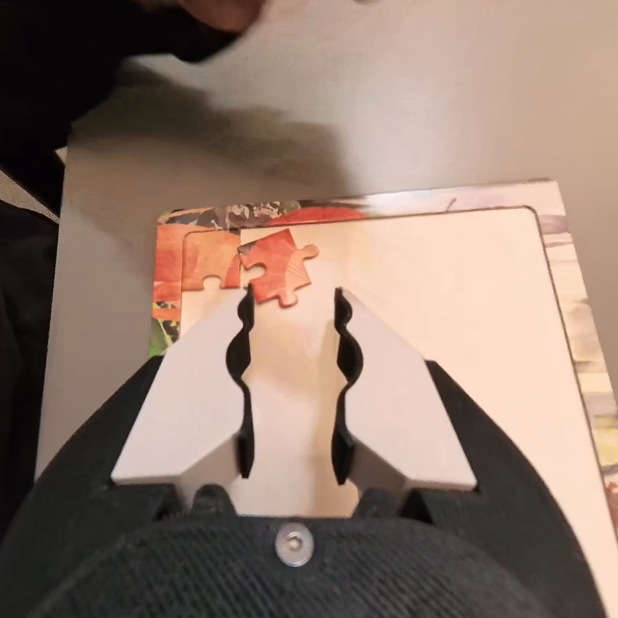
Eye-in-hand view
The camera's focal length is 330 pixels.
1. what depth is the puzzle tray seen at (562, 292) at
No need to be exact. Don't use digits.
One hundred sixty-four millimetres
2. what depth is the point at (350, 34) at
No need to be exact. Don't use digits.
Two hundred seventeen millimetres
3. what depth is the point at (200, 27) at
No need to be exact. Don't use digits.
One hundred forty-nine millimetres
4. what depth is the point at (458, 373) at
No need to be exact. Don't use digits.
One hundred fifty-six millimetres
5. what depth is the point at (188, 73) at
No need to be exact. Don't use digits.
Two hundred seventeen millimetres
6. what depth is the point at (259, 217) at
No need to be exact. Don't use digits.
One hundred eighty-four millimetres
7. Work out how far the point at (41, 297) is from the camera's viewpoint. No need to be exact. Don't use digits.
One hundred eighty-one millimetres
8. Camera-to-point at (399, 373) range? No need to be exact. Don't use digits.
Eighty-eight millimetres
